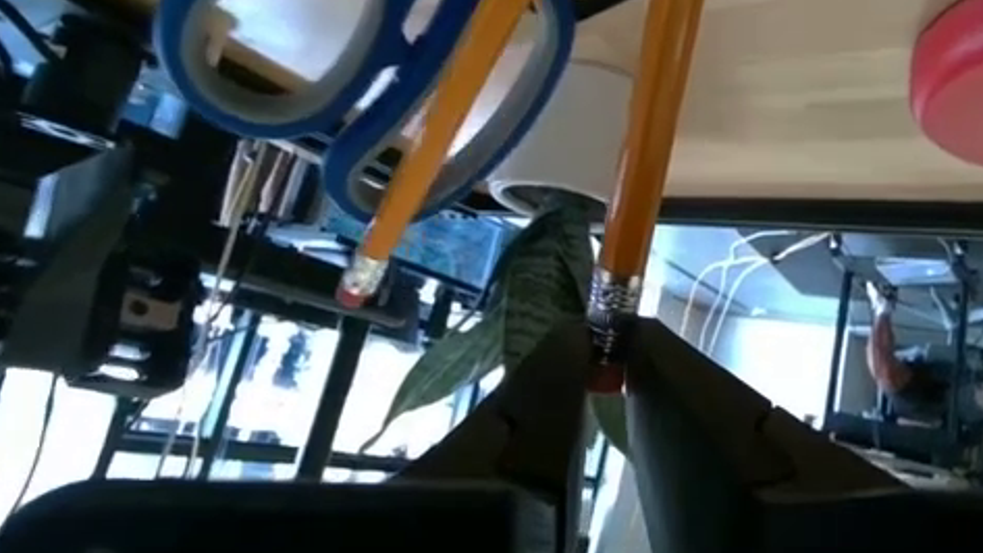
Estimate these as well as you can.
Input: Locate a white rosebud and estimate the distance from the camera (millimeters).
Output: I'd need a view that shows the white rosebud, and this one doesn't.
Input: Work out how the tool tip must move in its own frame to touch the orange pencil @ (666, 77). Roughly is fine.
Output: Right 8 millimeters; up 42 millimeters; forward 5 millimeters.
